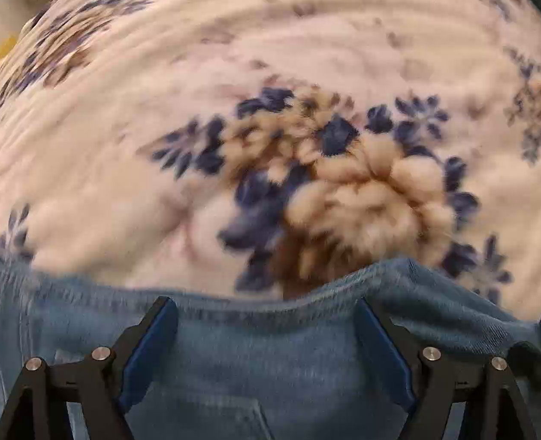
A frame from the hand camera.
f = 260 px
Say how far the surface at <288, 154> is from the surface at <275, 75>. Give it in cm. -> Somewhere around 6.0 centimetres.
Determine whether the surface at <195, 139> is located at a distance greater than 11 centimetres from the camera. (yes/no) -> Yes
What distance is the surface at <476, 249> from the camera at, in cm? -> The camera is 12.5 centimetres from the surface at <476, 249>.
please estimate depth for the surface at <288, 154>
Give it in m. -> The surface at <288, 154> sits about 0.141 metres away.
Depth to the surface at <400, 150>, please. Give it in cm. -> It's roughly 13.9 centimetres from the lens.
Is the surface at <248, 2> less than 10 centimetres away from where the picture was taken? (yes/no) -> No
